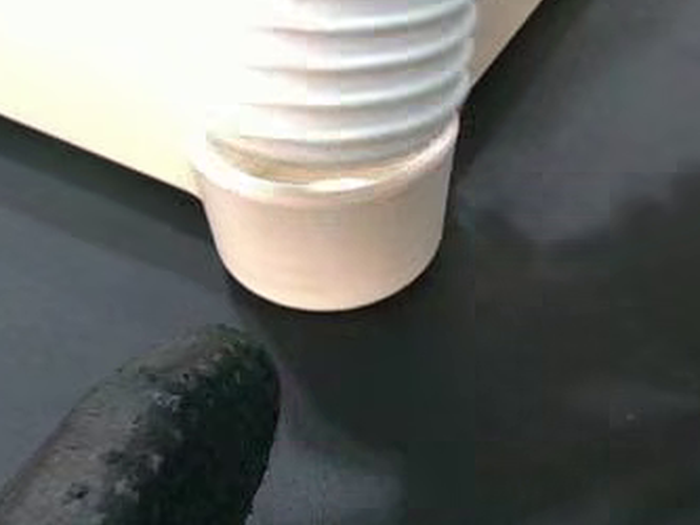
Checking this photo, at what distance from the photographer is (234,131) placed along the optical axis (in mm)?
142

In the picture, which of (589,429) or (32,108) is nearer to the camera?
(589,429)

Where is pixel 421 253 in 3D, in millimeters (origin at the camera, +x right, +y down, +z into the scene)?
(16, -2, 183)

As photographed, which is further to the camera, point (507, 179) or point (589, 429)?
point (507, 179)

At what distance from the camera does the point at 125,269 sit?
19.1 centimetres

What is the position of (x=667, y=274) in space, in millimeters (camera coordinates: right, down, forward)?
(75, 3, 194)

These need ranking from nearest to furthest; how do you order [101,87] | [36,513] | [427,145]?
[36,513], [427,145], [101,87]

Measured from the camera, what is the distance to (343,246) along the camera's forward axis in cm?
16.6

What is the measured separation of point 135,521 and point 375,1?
80 mm

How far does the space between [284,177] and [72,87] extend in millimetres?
74

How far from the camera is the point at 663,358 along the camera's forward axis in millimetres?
177

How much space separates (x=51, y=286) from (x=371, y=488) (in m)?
0.08

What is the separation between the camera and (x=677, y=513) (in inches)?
5.98

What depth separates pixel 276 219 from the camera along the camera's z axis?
0.522ft

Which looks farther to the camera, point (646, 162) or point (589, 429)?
point (646, 162)

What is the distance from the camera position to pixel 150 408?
0.08 m

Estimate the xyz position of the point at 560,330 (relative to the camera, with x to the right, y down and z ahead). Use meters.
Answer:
(0.046, 0.015, 0.183)

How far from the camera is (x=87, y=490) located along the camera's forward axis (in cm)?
6.8

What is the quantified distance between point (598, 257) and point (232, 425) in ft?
0.44

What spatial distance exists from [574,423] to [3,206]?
13.4cm

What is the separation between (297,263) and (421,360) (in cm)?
3.3

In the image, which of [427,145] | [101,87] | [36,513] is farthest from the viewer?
[101,87]

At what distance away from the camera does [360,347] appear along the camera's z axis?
0.18 metres
